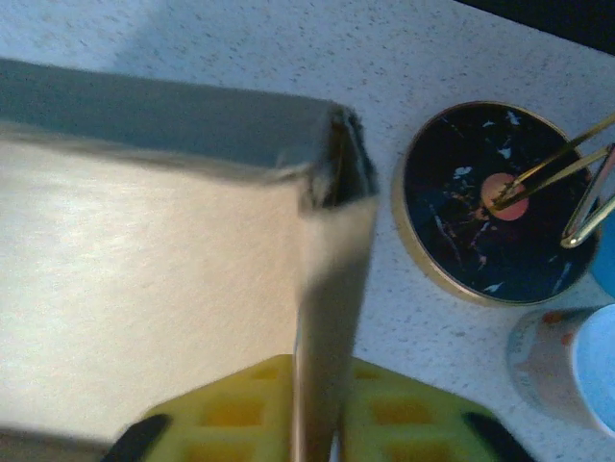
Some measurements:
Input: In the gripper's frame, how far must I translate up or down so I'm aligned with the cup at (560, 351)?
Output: 82 millimetres down
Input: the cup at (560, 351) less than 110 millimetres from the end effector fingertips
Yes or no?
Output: no
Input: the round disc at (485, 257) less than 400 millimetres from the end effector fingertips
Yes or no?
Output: yes
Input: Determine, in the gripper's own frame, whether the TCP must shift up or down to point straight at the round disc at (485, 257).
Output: down
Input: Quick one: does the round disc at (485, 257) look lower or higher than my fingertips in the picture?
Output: higher
